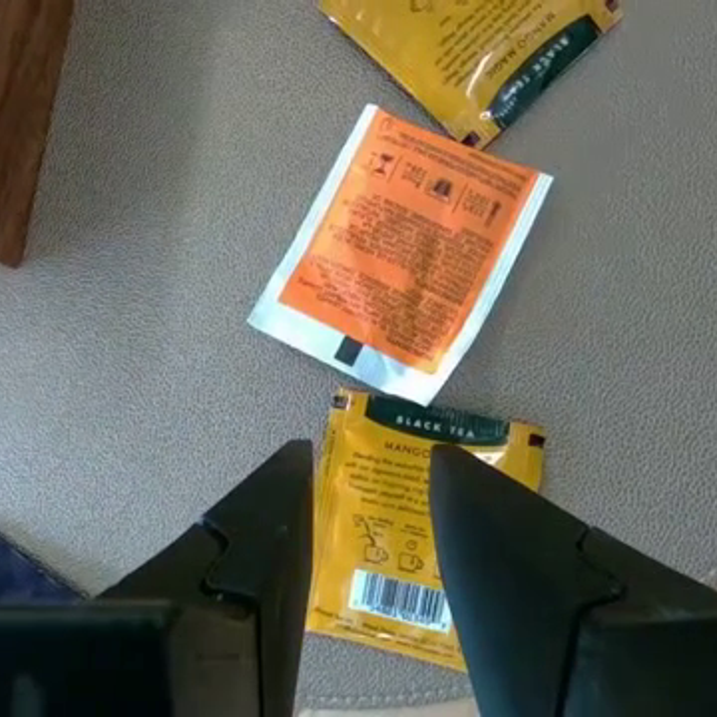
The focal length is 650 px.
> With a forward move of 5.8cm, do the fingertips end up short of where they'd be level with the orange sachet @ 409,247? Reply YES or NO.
YES.
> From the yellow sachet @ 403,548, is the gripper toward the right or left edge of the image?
Left.
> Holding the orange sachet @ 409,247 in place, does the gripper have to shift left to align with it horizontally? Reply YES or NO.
NO.
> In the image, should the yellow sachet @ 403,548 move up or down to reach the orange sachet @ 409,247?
Up.
